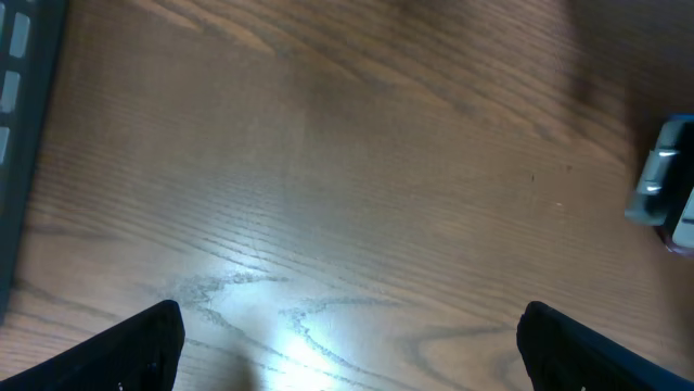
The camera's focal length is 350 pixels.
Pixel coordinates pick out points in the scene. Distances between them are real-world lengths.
direct distance point (x=449, y=54)–point (x=540, y=349): 28.1 centimetres
dist point (x=290, y=183) to point (x=387, y=26): 15.8 centimetres
camera-to-point (x=189, y=329) distance: 30.7 centimetres
point (x=449, y=54) distance from viewpoint: 31.0 centimetres
closer to viewer point (x=286, y=269) vs point (x=540, y=349): Point (x=540, y=349)
distance camera to point (x=387, y=26): 30.1 centimetres
sensor-to-point (x=290, y=183) distance: 30.5 centimetres
point (x=141, y=109) depth estimate: 28.4 centimetres
